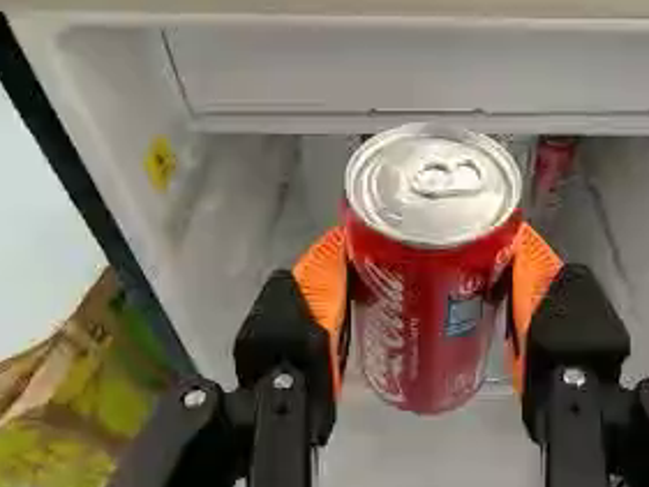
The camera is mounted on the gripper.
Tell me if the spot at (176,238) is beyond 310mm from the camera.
Yes.
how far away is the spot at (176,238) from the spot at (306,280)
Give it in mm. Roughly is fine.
266mm.
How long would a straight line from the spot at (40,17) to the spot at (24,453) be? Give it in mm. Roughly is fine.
664mm.
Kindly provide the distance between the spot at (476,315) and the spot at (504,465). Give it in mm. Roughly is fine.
710mm.
